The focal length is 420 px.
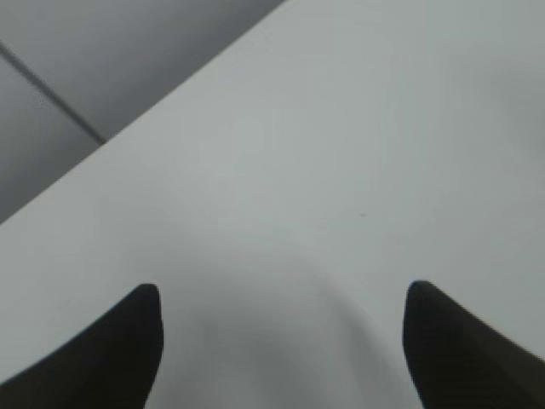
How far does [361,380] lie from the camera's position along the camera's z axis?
7.61 inches

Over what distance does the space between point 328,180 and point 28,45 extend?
0.843 feet

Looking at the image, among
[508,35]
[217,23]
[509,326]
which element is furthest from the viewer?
[217,23]

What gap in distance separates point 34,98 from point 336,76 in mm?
248

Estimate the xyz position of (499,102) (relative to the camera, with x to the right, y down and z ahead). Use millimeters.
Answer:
(134, -52, 249)

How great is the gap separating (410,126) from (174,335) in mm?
184

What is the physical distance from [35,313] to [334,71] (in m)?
0.255

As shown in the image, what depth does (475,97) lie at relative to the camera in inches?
10.08

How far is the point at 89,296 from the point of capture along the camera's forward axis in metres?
0.261

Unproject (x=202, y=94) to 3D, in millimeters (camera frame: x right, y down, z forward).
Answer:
(-55, -75, 329)

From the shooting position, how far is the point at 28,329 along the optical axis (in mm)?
262

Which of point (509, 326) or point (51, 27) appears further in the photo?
point (51, 27)

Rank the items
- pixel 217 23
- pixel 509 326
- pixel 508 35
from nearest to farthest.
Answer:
pixel 509 326, pixel 508 35, pixel 217 23

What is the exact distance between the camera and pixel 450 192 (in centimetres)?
22.7

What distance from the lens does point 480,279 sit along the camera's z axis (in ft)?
0.660

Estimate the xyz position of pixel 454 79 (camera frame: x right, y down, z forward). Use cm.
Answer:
(11.5, -7.0, 26.7)

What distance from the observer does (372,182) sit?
0.803ft

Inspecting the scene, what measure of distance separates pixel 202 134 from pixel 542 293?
0.224m

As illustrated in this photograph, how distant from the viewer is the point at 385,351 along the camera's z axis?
197 millimetres

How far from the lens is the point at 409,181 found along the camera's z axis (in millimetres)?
238

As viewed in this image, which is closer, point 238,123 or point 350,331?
point 350,331

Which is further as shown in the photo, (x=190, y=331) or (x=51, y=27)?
(x=51, y=27)

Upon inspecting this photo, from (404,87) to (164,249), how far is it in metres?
0.185
